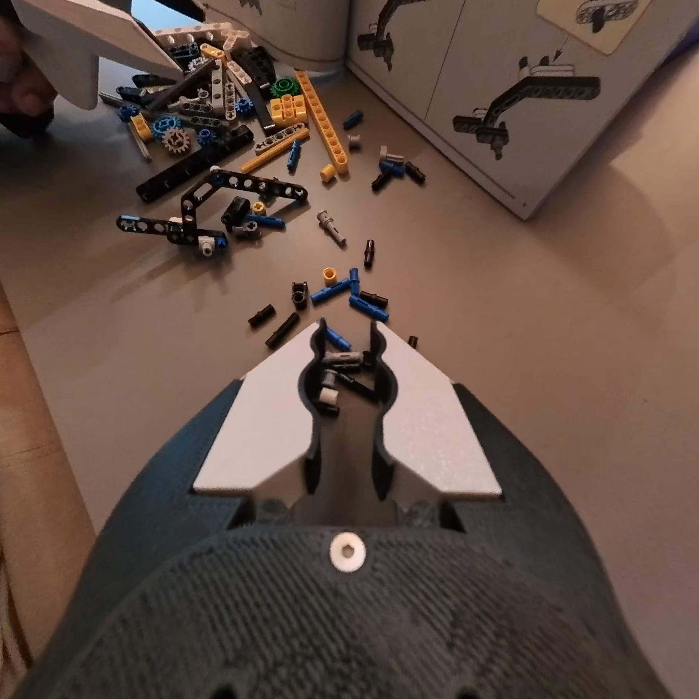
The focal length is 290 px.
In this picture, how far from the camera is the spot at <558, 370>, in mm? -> Maybe 151 mm.
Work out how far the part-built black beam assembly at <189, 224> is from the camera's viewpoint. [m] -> That's 0.171 m.
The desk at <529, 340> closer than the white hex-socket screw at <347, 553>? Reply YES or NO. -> NO
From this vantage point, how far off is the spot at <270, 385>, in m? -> Around 0.092 m.
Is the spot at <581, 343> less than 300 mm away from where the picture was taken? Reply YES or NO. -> YES
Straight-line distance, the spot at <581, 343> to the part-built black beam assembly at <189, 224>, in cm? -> Straight line: 22.7 cm.
